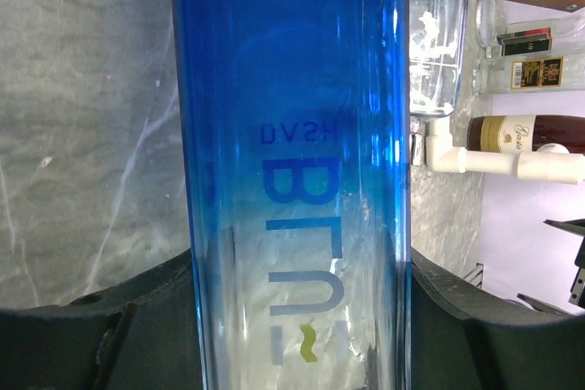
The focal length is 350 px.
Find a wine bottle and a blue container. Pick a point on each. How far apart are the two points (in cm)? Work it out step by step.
Wine bottle: pixel (493, 28), depth ≈ 61.2 cm
Blue container: pixel (294, 62), depth ≈ 8.6 cm
Offset in the image plane ≈ 39.9 cm
Depth offset = 61.2 - 8.6 = 52.6 cm
Total distance = sqrt(offset in the image plane^2 + depth offset^2) = sqrt(39.9^2 + 52.6^2) = 66.0 cm
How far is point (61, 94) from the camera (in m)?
0.145
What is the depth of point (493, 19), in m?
0.610
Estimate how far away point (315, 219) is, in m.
0.092
